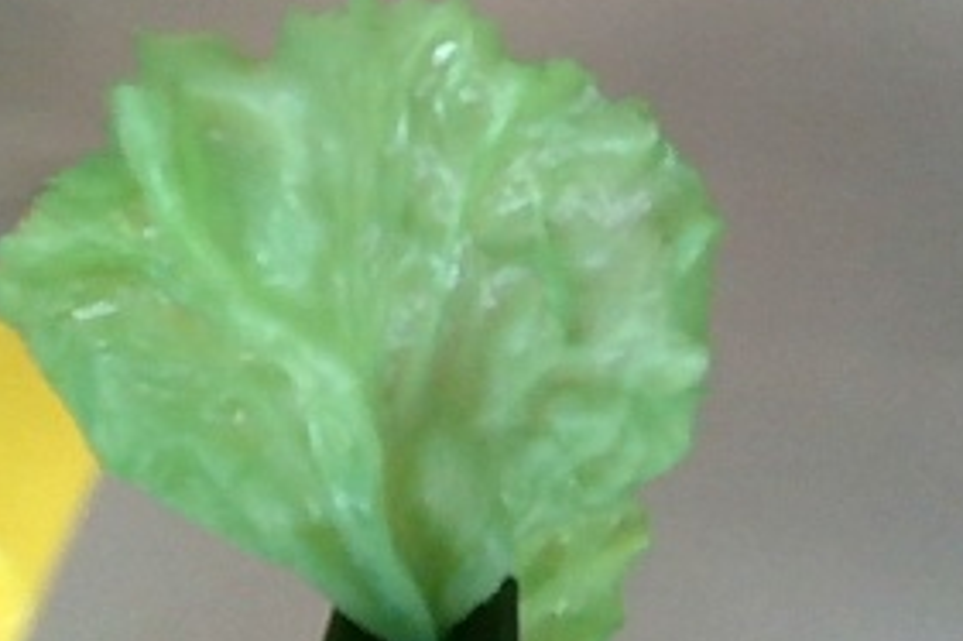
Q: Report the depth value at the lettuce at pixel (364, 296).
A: around 147 mm
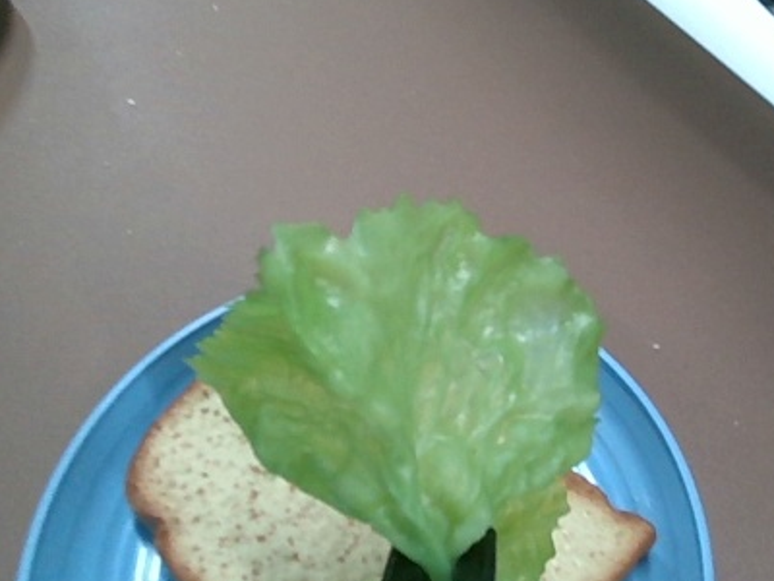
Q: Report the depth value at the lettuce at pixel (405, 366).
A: around 145 mm
